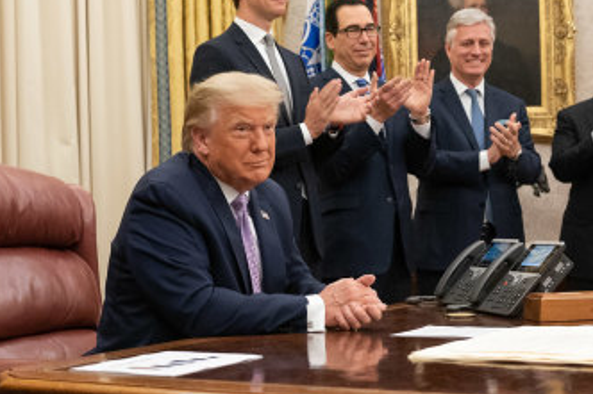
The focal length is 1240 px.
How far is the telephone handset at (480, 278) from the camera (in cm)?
310.5
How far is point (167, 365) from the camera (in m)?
2.05
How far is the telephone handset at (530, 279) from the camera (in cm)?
294.9
